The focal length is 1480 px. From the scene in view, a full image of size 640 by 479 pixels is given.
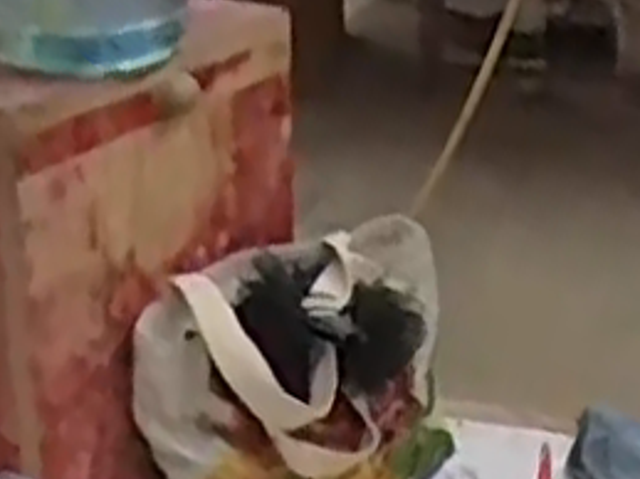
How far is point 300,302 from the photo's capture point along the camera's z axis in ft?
3.036

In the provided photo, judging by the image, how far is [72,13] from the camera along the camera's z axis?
83.1 centimetres

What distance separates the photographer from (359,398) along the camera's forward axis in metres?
0.950

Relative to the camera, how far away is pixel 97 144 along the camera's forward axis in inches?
33.17

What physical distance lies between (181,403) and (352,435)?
127mm

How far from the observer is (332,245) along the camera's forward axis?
3.218ft

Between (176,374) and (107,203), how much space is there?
107 millimetres

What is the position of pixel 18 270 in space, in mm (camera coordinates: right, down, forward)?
(-157, 16, 820)

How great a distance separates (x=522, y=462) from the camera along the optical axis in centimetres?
104.3

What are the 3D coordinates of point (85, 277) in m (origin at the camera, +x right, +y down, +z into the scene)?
(-0.128, 0.021, 0.854)

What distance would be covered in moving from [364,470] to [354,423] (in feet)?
0.108

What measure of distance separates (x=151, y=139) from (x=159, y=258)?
0.243 ft

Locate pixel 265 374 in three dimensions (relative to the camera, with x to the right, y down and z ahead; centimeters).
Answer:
(-2.9, 7.6, 85.1)

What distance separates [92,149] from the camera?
2.773 feet

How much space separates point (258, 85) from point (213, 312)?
0.165 metres

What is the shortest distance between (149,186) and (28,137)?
93 mm

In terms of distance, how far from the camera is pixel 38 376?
0.856 m

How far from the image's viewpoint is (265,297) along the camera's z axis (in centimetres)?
90.9
